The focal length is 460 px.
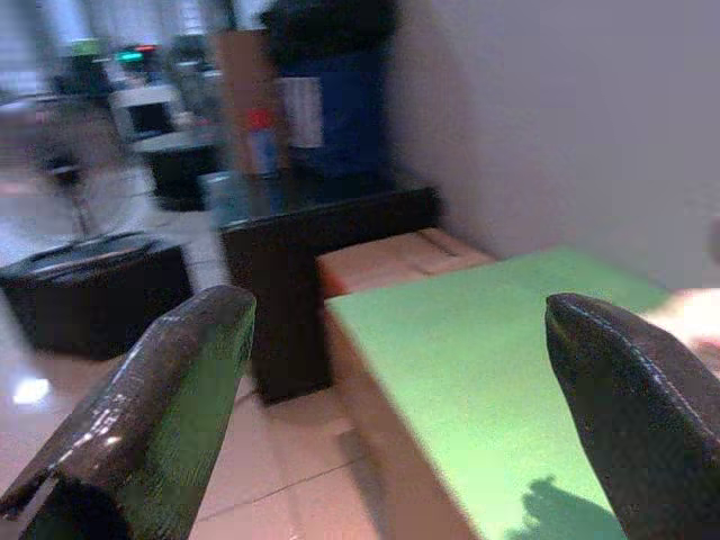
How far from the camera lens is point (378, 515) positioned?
0.909 metres

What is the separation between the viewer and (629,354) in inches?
2.93

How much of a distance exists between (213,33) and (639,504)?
4.059 ft

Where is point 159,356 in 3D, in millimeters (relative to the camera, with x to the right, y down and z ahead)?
(-31, 13, 69)

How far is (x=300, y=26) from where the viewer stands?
3.355 ft

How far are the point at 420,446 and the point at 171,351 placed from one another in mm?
408

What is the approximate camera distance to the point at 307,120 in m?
1.138

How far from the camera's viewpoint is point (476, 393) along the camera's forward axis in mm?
487

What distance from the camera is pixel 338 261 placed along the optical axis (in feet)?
3.230

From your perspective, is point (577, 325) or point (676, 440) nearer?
point (676, 440)

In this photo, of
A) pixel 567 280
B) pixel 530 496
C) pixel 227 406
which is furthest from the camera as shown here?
pixel 567 280

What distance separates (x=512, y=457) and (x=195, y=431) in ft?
1.319

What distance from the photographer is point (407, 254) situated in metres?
0.986

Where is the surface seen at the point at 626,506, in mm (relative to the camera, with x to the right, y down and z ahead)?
(43, 39, 76)

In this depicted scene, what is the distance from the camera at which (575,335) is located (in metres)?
0.090

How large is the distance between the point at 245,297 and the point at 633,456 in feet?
0.253

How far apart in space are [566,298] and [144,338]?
0.081m

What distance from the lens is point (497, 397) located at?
1.569ft

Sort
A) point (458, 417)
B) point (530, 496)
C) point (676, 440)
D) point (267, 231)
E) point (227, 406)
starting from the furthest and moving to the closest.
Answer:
point (267, 231), point (458, 417), point (530, 496), point (227, 406), point (676, 440)

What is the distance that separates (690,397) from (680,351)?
0.010 meters

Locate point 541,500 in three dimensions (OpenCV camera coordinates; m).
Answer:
(0.144, 0.189, 0.376)

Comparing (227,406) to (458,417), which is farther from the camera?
(458,417)

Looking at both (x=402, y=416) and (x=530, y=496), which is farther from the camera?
(x=402, y=416)
